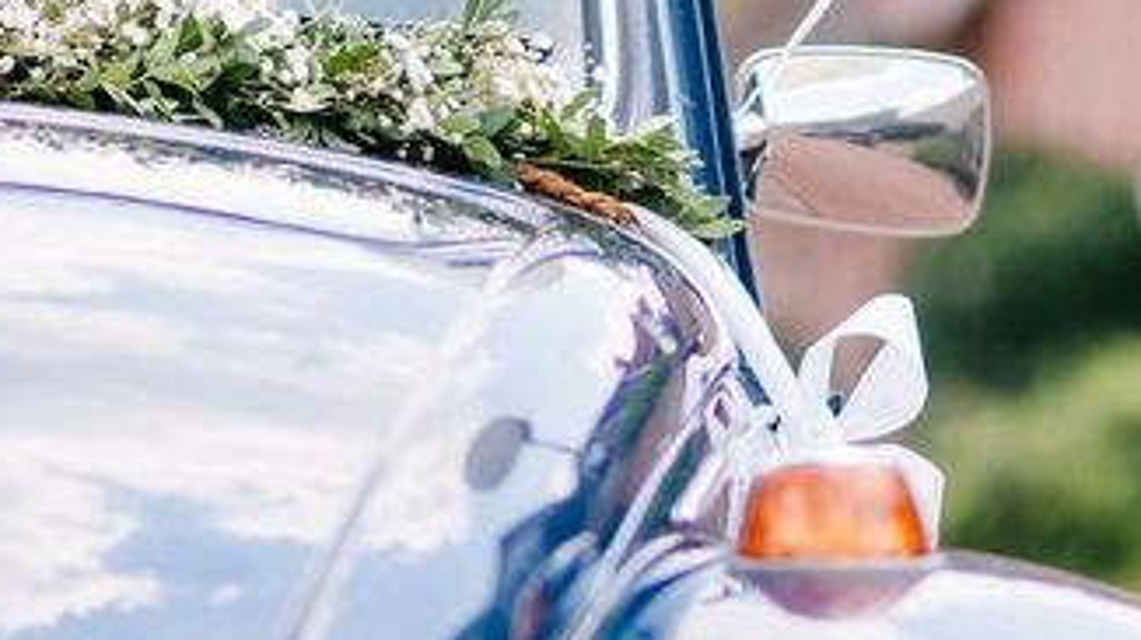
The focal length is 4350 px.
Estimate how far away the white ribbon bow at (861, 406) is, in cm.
329.7
